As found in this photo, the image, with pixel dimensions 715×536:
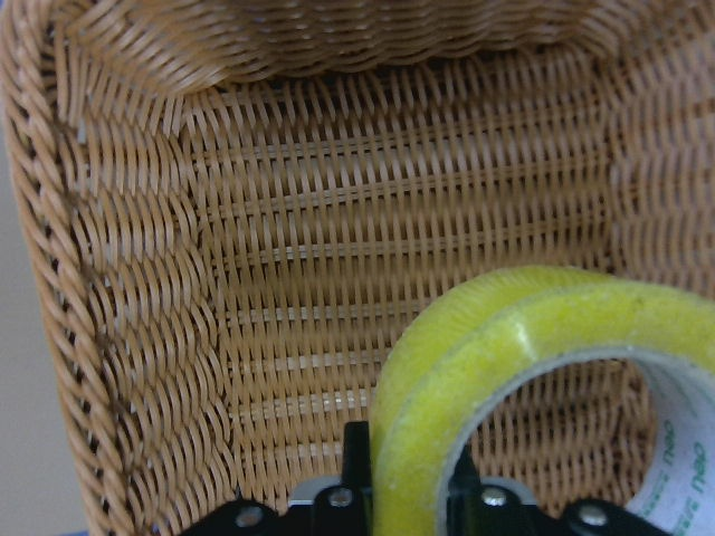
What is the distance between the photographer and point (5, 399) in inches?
9.83

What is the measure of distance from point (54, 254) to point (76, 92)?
52mm

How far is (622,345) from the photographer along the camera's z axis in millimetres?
114

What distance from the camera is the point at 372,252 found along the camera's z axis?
225 mm

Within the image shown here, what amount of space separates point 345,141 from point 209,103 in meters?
0.058

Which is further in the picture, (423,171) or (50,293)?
(423,171)

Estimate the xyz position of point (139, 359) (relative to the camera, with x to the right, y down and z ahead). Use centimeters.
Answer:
(-7.9, 3.2, 18.4)

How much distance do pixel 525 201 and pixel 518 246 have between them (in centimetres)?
2.0

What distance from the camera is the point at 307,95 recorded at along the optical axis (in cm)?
21.5

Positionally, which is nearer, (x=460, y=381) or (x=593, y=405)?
(x=460, y=381)

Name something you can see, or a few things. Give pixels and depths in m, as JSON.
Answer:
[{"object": "tape", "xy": [525, 335], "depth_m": 0.113}]

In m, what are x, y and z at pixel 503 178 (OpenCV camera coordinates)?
(0.061, -0.040, 0.222)

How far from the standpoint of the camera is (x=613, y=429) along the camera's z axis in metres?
0.236

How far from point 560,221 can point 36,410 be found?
26.2 centimetres

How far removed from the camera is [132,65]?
18.2cm

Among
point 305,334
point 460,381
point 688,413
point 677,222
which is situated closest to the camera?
point 460,381

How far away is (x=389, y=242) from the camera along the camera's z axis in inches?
8.85

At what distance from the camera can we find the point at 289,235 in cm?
22.3
